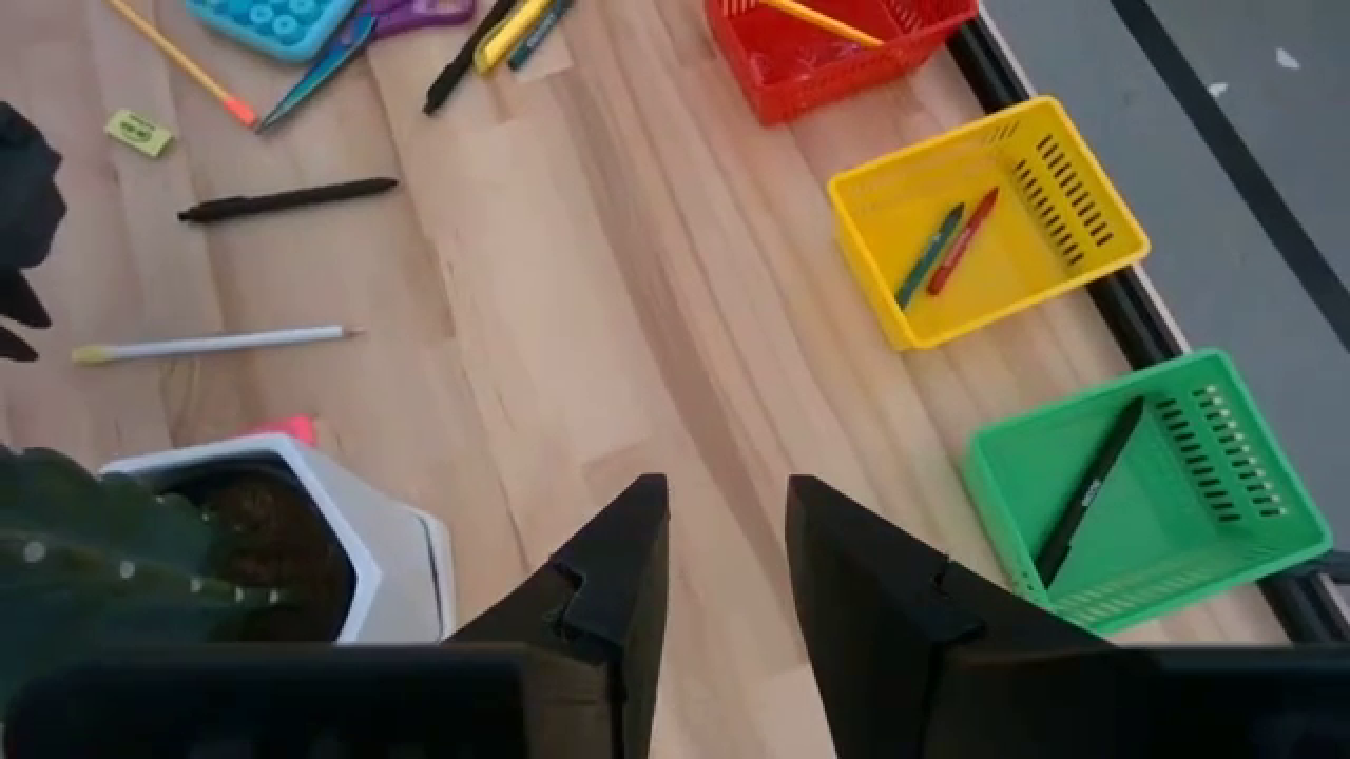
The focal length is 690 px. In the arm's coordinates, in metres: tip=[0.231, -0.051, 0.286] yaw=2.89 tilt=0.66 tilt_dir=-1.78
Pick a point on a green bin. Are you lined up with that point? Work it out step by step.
Green bin: pixel (1237, 559)
Spot straight below the gripper: (703, 569)
Gap right in the picture: about 0.280 m
Gap up in the picture: about 0.005 m
Picture right, in the arm's axes = (cos(yaw), sin(yaw)) = (cos(2.89), sin(2.89)) = (-0.969, 0.249)
Picture up, in the arm's axes = (-sin(yaw), cos(yaw)) = (-0.249, -0.969)
Move = gap right * picture right + gap up * picture up = 0.280 * (-0.969, 0.249) + 0.005 * (-0.249, -0.969) = (-0.273, 0.065) m
Target = tip + move = (0.231, -0.051) + (-0.273, 0.065) = (-0.042, 0.014) m
Distance to move = sqrt((-0.273)^2 + 0.065^2) = 0.281 m
Lined up (within 0.02 m)? 0.281 >= 0.02, so no
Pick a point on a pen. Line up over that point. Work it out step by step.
Pen: pixel (1087, 496)
Spot straight below the gripper: (703, 569)
Gap right in the picture: about 0.223 m
Gap up in the picture: about 0.041 m
Picture right, in the arm's axes = (cos(yaw), sin(yaw)) = (cos(2.89), sin(2.89)) = (-0.969, 0.249)
Picture up, in the arm's axes = (-sin(yaw), cos(yaw)) = (-0.249, -0.969)
Move = gap right * picture right + gap up * picture up = 0.223 * (-0.969, 0.249) + 0.041 * (-0.249, -0.969) = (-0.226, 0.016) m
Target = tip + move = (0.231, -0.051) + (-0.226, 0.016) = (0.005, -0.035) m
Distance to move = sqrt((-0.226)^2 + 0.016^2) = 0.227 m
Lined up before moving (within 0.02 m)? 0.227 >= 0.02, so no
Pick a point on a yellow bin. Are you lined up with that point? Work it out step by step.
Yellow bin: pixel (876, 201)
Spot straight below the gripper: (703, 569)
Gap right in the picture: about 0.109 m
Gap up in the picture: about 0.222 m
Picture right, in the arm's axes = (cos(yaw), sin(yaw)) = (cos(2.89), sin(2.89)) = (-0.969, 0.249)
Picture up, in the arm's axes = (-sin(yaw), cos(yaw)) = (-0.249, -0.969)
Move = gap right * picture right + gap up * picture up = 0.109 * (-0.969, 0.249) + 0.222 * (-0.249, -0.969) = (-0.161, -0.188) m
Target = tip + move = (0.231, -0.051) + (-0.161, -0.188) = (0.070, -0.239) m
Distance to move = sqrt((-0.161)^2 + (-0.188)^2) = 0.248 m
Lined up (within 0.02 m)? 0.248 >= 0.02, so no
